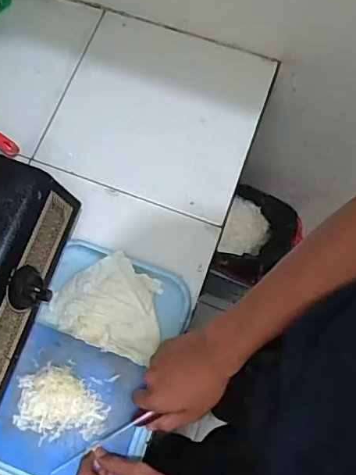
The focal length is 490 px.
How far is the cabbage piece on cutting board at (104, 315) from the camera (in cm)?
65.3
